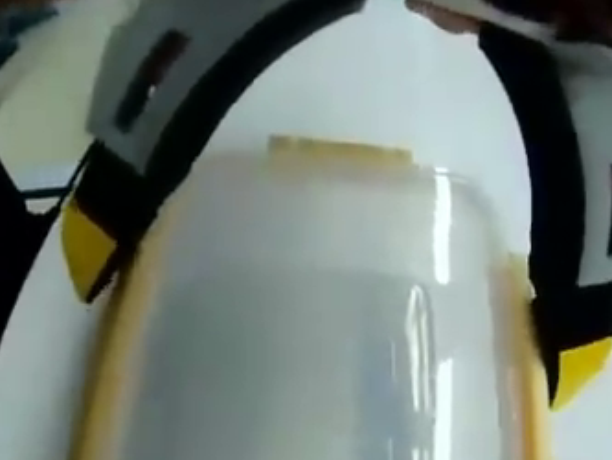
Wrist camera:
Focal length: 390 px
The distance from the camera to the spot at 28,284 exceeds that to the spot at 204,431 by 1.8 inches.
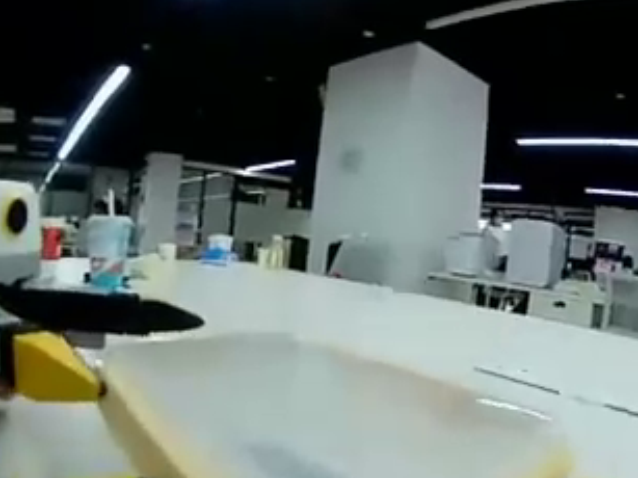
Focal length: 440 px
The distance from the camera to the spot at 358,138 exceeds that to the spot at 418,339 by 113.8 inches.
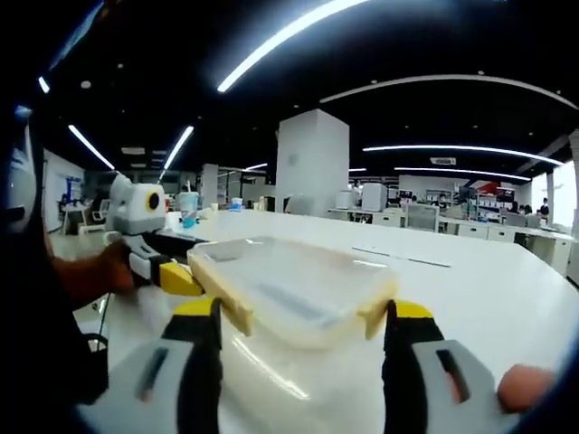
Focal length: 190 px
The distance from the camera to the spot at 201,173 exceeds that to the spot at 376,86 by 123.9 inches.
